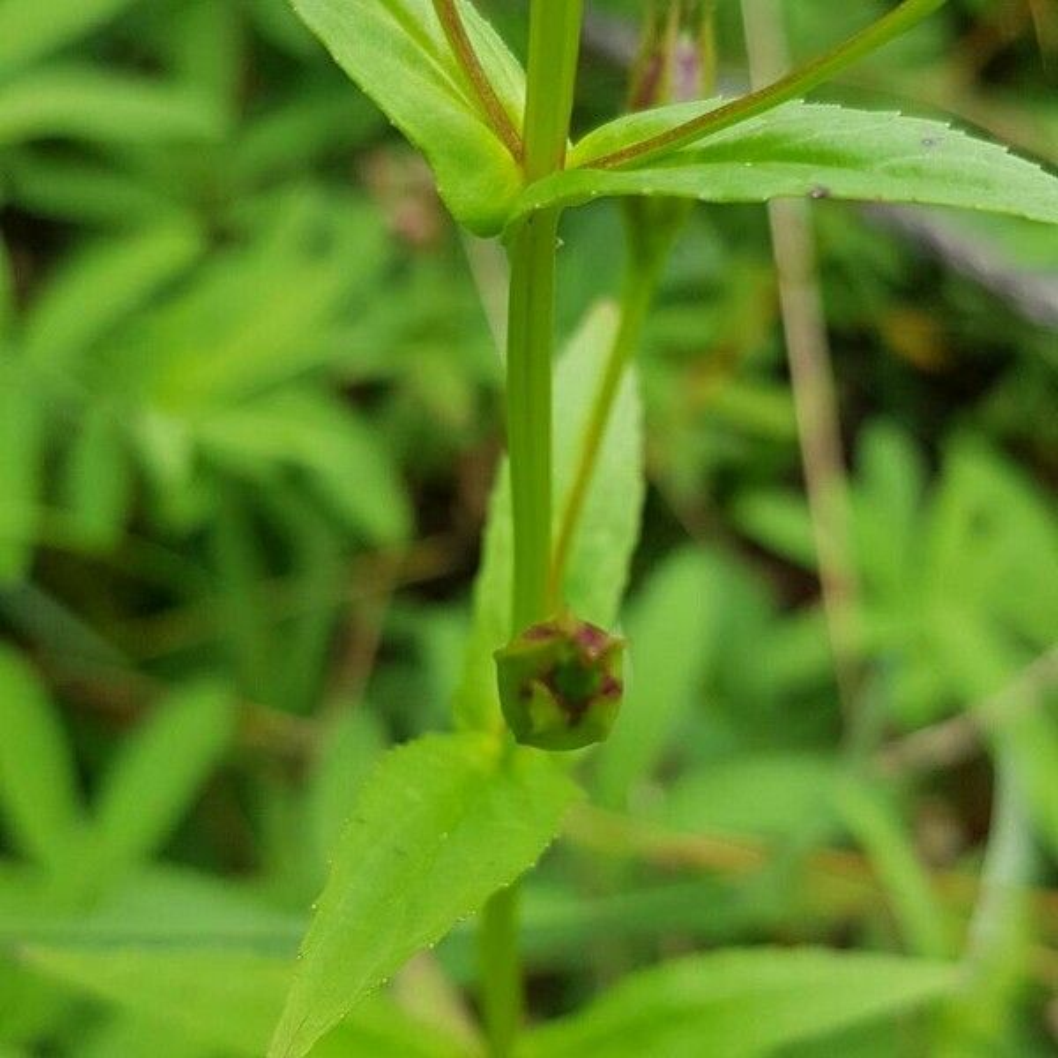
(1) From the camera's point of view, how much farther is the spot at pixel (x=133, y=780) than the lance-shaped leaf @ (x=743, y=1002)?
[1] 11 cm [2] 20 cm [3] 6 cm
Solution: [3] 6 cm
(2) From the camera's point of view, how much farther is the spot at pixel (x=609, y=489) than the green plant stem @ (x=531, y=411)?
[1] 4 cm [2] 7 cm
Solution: [1] 4 cm
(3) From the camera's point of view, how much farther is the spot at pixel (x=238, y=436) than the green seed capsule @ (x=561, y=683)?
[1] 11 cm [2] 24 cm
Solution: [1] 11 cm
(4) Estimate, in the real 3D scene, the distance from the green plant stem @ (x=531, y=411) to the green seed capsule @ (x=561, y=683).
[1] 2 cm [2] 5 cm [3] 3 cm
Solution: [1] 2 cm
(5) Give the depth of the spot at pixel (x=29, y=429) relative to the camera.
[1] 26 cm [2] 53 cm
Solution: [1] 26 cm
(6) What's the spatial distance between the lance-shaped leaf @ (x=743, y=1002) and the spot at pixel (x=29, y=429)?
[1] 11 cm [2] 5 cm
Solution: [1] 11 cm
